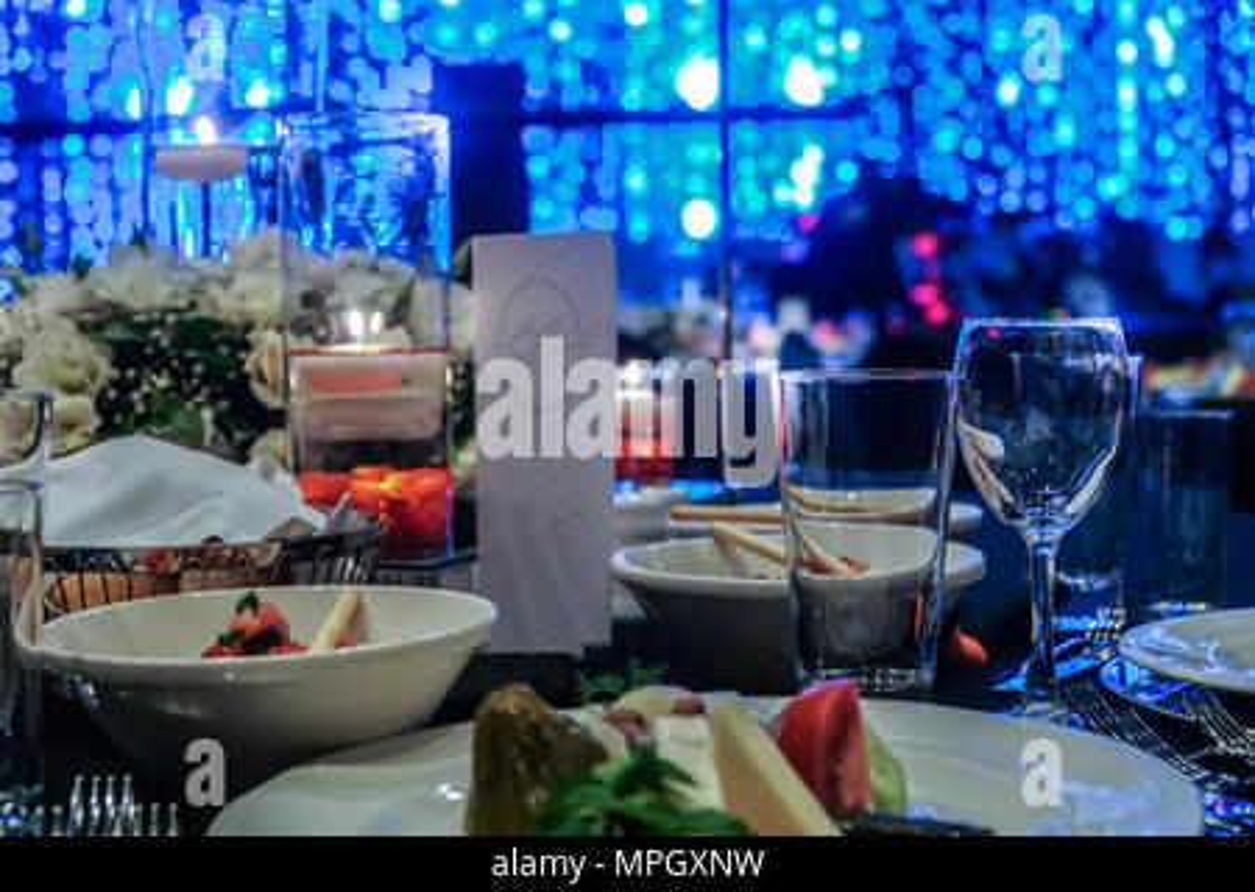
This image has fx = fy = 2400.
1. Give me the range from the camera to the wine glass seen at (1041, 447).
The wine glass seen at (1041, 447) sits about 95.0 cm away.
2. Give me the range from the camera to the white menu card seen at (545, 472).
The white menu card seen at (545, 472) sits about 108.4 cm away.
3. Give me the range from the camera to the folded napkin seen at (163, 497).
The folded napkin seen at (163, 497) sits about 106.2 cm away.
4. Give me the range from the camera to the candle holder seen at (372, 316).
The candle holder seen at (372, 316) sits about 120.9 cm away.
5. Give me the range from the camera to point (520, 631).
Point (520, 631) sits about 107.8 cm away.
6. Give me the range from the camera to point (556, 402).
Point (556, 402) sits about 107.8 cm away.
